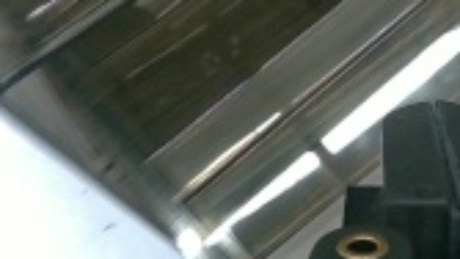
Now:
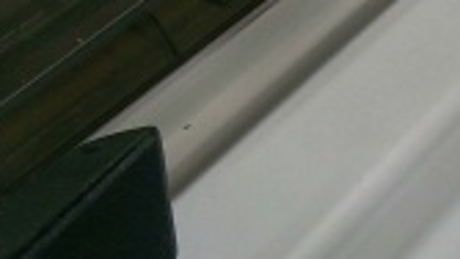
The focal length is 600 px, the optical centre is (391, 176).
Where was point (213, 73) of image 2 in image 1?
out of view
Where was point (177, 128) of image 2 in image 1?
hidden
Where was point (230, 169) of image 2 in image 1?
out of view
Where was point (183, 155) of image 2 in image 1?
out of view
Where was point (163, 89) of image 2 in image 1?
hidden
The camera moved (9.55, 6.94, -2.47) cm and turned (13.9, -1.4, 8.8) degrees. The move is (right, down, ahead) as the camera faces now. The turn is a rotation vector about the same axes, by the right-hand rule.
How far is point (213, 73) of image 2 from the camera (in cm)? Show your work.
In image 1: out of view, so can't triangulate
Depth ≈ 21.1 cm
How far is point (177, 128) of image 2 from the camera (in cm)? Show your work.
In image 1: hidden, so can't triangulate
Depth ≈ 19.7 cm
